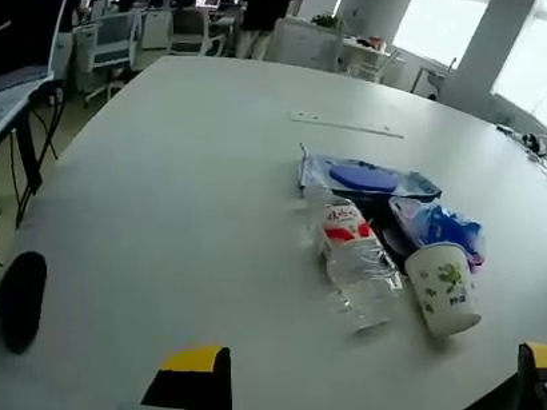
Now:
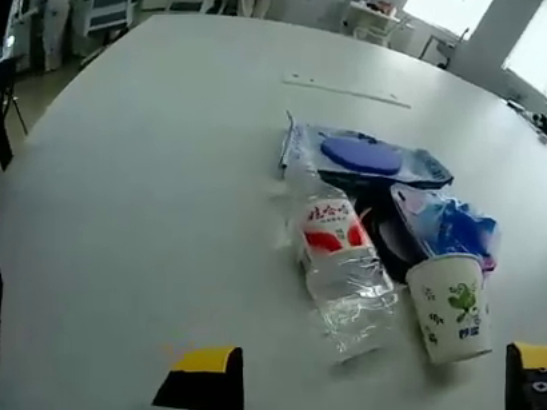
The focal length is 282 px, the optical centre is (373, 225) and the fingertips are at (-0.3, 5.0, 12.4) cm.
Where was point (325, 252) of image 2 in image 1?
[341, 242]
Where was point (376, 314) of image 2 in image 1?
[384, 293]
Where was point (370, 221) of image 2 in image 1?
[375, 227]
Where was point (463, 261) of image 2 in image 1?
[448, 248]
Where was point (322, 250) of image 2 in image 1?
[339, 241]
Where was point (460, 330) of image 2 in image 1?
[450, 299]
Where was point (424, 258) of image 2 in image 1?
[417, 249]
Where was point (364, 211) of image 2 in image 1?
[370, 220]
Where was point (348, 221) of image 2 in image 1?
[357, 220]
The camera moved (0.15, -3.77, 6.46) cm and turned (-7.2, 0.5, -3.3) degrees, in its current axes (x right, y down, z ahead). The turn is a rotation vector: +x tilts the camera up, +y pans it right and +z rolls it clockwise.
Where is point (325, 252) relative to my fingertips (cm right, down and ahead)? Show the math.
Match in image 1: (341, 242)
Lens distortion: small
Without the rotation = (341, 242) rotated by (7.2, -0.5, 3.3) degrees = (339, 205)
Shift in y = 205 - 252 = -47 px
Pixels from centre = 205 - 225 = -20 px
Depth = (focal length · move down - pixels from centre · move ahead) / shift = (282 · (-3.77) - (-20) · 6.46) / (-47) = (-1063.14 - (-129.2)) / (-47) = -933.94 / (-47) = 19.9 cm
Right of the camera = (x - centre x) · depth / focal length = (325 - 373) · 19.9 / 282 = -3.4 cm
Down from the camera = (y - centre y) · depth / focal length = (252 - 225) · 19.9 / 282 = 1.9 cm
From the fingertips = (right, down, depth) - fingertips = (-3.4, 1.9, 19.9) - (-0.3, 5.0, 12.4) = (-3.1, -3.1, 7.5) cm
Would closing now pinch that exact spot? no
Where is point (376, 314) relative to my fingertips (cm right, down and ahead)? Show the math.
Match in image 1: (384, 293)
Lens distortion: small
Without the rotation = (384, 293) rotated by (7.2, -0.5, 3.3) degrees = (378, 257)
Shift in y = 257 - 314 = -57 px
Pixels from centre = 257 - 225 = 32 px
Depth = (focal length · move down - pixels from centre · move ahead) / shift = (282 · (-3.77) - 32 · 6.46) / (-57) = (-1063.14 - 206.72) / (-57) = -1269.86 / (-57) = 22.3 cm
Right of the camera ≈ 0.2 cm
Down from the camera ≈ 7.3 cm
From the fingertips = (right, down, depth) - fingertips = (0.2, 7.3, 22.3) - (-0.3, 5.0, 12.4) = (0.5, 2.3, 9.9) cm
Would closing now pinch that exact spot? no
